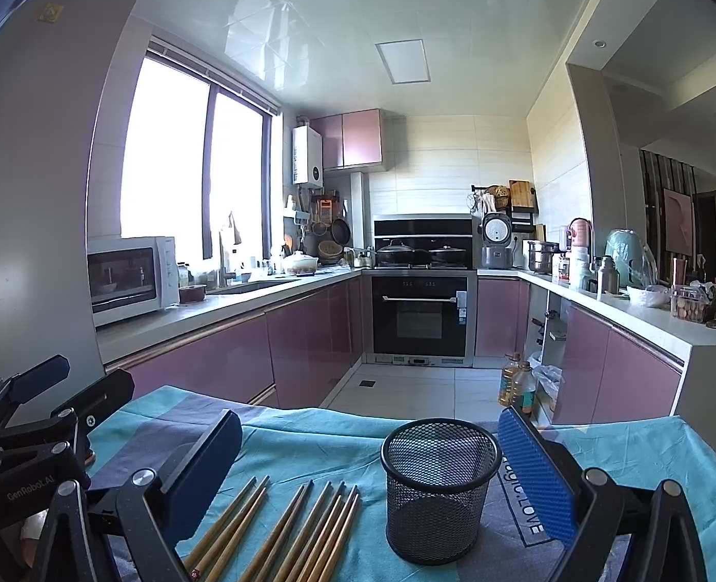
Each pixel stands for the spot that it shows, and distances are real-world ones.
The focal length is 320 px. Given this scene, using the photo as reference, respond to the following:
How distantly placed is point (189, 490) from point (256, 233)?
251.6 cm

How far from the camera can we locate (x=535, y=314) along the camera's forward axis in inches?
73.34

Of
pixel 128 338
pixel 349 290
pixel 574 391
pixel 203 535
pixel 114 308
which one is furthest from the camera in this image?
pixel 349 290

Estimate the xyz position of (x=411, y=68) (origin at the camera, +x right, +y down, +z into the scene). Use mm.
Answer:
(365, -1645, 1861)

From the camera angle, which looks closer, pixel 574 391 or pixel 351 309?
pixel 574 391

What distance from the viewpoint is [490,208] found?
264.4 centimetres

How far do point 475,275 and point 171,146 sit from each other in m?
2.246

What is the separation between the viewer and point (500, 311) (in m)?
2.295

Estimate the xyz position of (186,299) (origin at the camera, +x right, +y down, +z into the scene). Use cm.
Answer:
(-67.3, 2.1, 111.4)

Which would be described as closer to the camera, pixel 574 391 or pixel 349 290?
pixel 574 391

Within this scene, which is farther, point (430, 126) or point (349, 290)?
point (430, 126)

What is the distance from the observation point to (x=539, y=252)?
1911mm

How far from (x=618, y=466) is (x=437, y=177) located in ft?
9.624

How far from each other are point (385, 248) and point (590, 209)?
168.0 centimetres

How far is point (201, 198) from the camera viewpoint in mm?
1720

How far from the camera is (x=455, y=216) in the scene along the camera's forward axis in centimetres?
272.3

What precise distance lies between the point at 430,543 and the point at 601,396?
101.1 centimetres

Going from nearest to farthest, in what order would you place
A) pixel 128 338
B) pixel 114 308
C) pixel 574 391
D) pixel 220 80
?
1. pixel 128 338
2. pixel 114 308
3. pixel 574 391
4. pixel 220 80

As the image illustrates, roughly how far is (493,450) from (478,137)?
10.308 feet

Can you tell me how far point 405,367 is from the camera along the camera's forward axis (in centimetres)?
250.3

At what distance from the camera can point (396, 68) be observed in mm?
1885

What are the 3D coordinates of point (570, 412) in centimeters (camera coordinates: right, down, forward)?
(93.9, 51.1, 108.4)

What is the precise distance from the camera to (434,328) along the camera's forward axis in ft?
8.110
